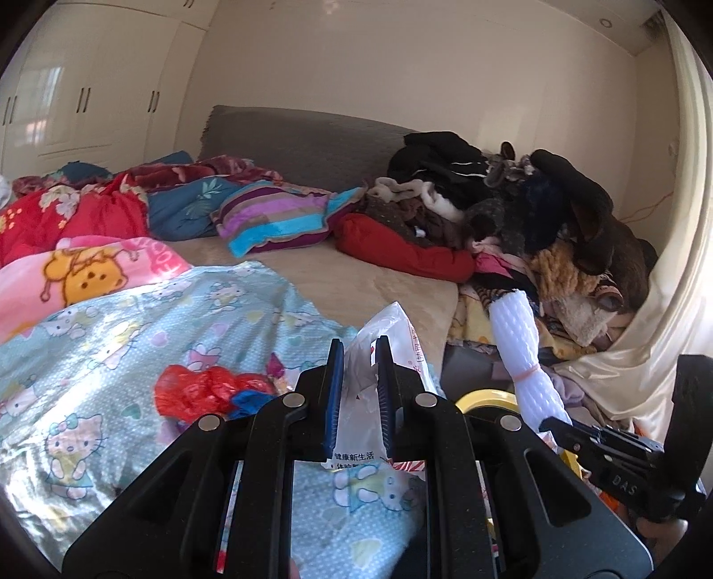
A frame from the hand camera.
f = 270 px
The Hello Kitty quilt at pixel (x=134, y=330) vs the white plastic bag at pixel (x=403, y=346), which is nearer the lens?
the white plastic bag
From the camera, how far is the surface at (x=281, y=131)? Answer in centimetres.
160.4 centimetres
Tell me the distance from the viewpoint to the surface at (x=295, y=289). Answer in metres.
0.627 metres
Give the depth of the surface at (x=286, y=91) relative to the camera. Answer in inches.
66.9 inches
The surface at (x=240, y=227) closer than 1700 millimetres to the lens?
yep
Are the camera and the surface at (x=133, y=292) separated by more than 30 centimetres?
yep
